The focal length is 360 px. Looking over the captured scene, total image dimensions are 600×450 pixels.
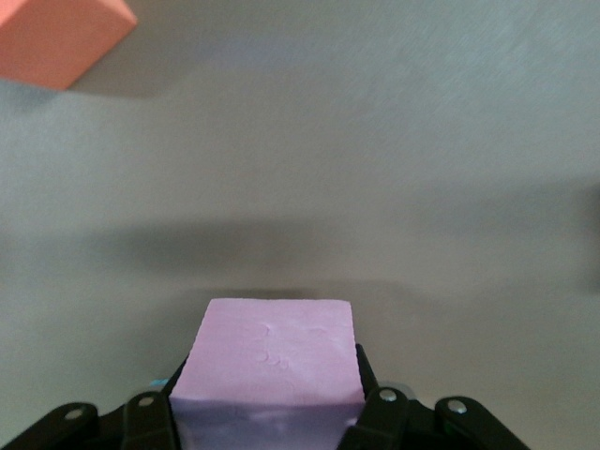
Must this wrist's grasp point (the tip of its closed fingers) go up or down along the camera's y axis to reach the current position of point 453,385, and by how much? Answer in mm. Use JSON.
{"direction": "down", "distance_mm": 37}

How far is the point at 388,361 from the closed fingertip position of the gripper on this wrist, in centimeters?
8.7

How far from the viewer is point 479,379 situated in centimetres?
21.7

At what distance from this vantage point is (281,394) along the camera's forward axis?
0.381 ft

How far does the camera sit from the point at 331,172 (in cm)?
20.0

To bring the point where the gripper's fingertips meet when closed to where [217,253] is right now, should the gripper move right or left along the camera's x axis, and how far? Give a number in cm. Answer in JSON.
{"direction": "left", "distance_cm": 3.9}

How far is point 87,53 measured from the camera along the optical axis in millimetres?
186

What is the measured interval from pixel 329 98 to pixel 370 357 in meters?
0.152

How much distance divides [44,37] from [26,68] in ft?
0.067

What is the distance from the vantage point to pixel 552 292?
203 millimetres

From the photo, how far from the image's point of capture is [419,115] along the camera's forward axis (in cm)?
19.0

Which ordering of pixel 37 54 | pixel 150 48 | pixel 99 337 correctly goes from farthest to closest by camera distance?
1. pixel 99 337
2. pixel 150 48
3. pixel 37 54

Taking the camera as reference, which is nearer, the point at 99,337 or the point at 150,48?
the point at 150,48

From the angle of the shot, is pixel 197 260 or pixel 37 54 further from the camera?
pixel 197 260

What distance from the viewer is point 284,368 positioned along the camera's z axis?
0.126 m

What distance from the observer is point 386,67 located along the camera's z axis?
7.36 inches

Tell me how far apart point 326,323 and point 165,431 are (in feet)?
0.247

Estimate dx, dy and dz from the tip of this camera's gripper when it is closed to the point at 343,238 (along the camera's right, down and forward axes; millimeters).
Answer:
(34, -53, 43)

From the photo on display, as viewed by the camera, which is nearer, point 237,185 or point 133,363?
point 237,185

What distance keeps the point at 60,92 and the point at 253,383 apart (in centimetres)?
19.6

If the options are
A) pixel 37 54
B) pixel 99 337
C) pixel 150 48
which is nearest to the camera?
pixel 37 54

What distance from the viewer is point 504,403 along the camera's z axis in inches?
8.59

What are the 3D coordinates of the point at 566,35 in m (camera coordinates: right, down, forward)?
(0.130, -0.094, 0.177)

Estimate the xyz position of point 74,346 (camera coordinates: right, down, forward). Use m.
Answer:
(-0.151, 0.079, 0.238)

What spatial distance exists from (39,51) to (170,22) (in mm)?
63

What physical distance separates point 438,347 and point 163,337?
0.169 meters

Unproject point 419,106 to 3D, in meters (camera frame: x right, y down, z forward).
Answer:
(0.061, -0.063, 0.189)
